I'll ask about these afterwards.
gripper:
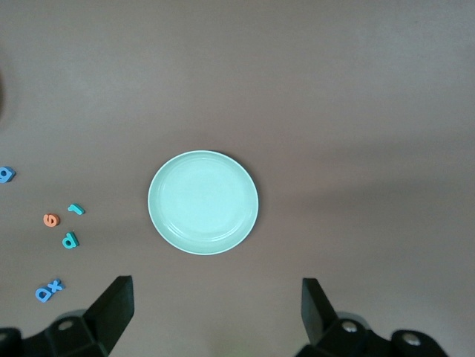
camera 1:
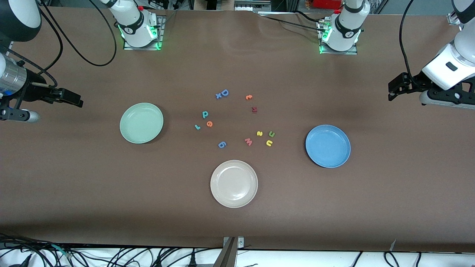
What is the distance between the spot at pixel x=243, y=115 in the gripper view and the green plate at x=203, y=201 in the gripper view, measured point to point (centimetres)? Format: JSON {"result_cm": 17.5}
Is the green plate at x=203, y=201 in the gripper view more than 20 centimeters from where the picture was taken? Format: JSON {"result": true}
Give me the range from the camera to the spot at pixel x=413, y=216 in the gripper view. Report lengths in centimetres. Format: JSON {"result_cm": 53.9}
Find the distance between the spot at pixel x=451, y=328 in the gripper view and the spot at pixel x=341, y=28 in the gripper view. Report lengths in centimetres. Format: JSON {"result_cm": 63.9}
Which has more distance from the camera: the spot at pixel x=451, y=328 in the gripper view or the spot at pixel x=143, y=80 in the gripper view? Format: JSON {"result": "spot at pixel x=451, y=328 in the gripper view"}
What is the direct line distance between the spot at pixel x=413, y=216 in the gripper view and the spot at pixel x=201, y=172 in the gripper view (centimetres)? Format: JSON {"result_cm": 40.7}
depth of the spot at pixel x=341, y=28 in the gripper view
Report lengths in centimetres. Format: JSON {"result_cm": 46.1}
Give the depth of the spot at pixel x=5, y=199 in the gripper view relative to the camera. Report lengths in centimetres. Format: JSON {"result_cm": 55.2}
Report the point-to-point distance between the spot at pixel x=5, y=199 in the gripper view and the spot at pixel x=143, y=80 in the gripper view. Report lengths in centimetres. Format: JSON {"result_cm": 36.3}
